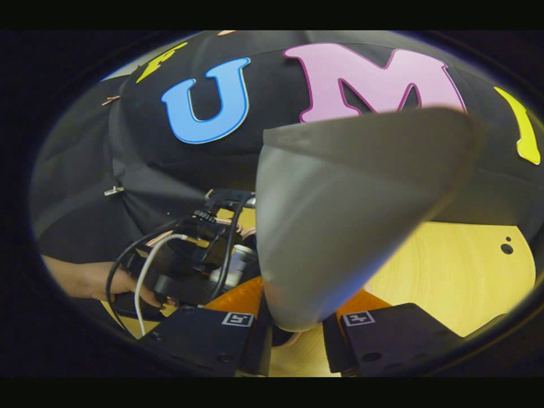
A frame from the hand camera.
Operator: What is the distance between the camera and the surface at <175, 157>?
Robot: 50.0 cm
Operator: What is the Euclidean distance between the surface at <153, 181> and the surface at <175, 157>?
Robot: 15.1 cm
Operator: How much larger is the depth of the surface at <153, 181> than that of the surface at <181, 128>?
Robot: 9.8 cm
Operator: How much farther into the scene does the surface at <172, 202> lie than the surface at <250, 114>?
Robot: 23.6 cm
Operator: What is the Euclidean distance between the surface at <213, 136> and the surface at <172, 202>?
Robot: 35.8 cm
